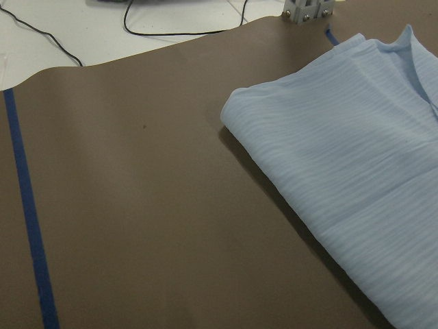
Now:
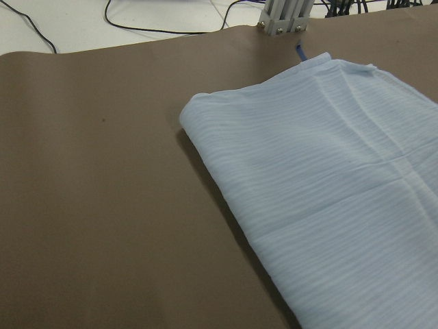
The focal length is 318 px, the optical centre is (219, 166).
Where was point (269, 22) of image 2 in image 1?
[295, 10]
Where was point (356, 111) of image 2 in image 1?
[401, 89]
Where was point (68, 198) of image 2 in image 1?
[121, 208]
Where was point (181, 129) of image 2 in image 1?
[223, 127]
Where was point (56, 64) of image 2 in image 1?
[89, 76]
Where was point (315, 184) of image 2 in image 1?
[374, 169]
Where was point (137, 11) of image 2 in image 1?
[154, 18]
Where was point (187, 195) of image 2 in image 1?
[241, 193]
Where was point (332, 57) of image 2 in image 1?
[366, 38]
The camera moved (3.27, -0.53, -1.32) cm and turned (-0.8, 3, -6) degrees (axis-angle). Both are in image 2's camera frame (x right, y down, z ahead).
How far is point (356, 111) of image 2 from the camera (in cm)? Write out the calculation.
In image 1: (401, 89)
Lens distortion: small
With the camera's turn undone = (401, 89) rotated by (0.8, -3, 6) degrees = (387, 105)
Shift in x = 387 − 356 = 31 px
Pixels from centre = 387 − 219 = 168 px
Depth = (focal length × move right − pixels from centre × move ahead) / shift = (318 × 3.27 − 168 × (-1.32)) / 31 = (1039.86 − (-221.76)) / 31 = 1261.62 / 31 = 40.7 cm
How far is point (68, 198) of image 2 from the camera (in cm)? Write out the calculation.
In image 1: (121, 208)
Lens distortion: small
With the camera's turn undone = (121, 208) rotated by (0.8, -3, 6) degrees = (99, 193)
Shift in x = 99 − 68 = 31 px
Pixels from centre = 99 − 219 = -120 px
Depth = (focal length × move right − pixels from centre × move ahead) / shift = (318 × 3.27 − (-120) × (-1.32)) / 31 = (1039.86 − 158.4) / 31 = 881.46 / 31 = 28.4 cm
